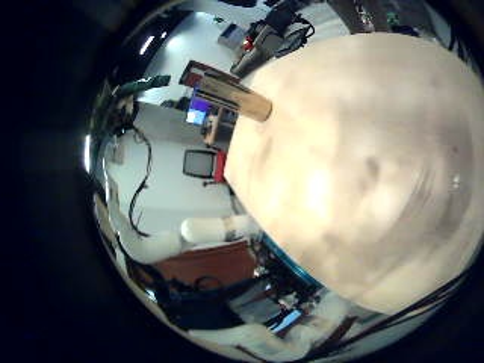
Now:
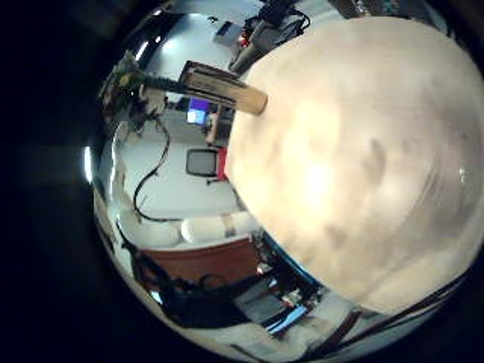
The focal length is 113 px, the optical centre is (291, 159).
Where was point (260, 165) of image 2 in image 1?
[262, 170]
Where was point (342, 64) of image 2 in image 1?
[344, 78]
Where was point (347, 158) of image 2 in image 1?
[345, 168]
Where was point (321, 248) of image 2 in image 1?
[320, 249]
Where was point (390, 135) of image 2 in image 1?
[386, 148]
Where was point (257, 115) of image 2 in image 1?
[261, 122]
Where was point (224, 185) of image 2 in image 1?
[221, 187]
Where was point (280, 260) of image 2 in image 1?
[278, 263]
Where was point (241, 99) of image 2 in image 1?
[245, 104]
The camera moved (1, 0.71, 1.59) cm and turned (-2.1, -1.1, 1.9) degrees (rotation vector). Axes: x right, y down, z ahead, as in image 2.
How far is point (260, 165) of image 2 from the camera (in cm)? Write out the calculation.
Same point in image 1: (262, 170)
Lens distortion: small
Corrected for the turn = (262, 170) rotated by (2.1, 1.1, -1.9) degrees = (265, 167)
Parallax in x = 265 - 260 = 5 px, too small to triangulate
Depth by eye ≈ 33.9 cm
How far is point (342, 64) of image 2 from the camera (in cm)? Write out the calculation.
Same point in image 1: (344, 78)
Lens distortion: too large to triangulate
Depth by eye ≈ 17.3 cm
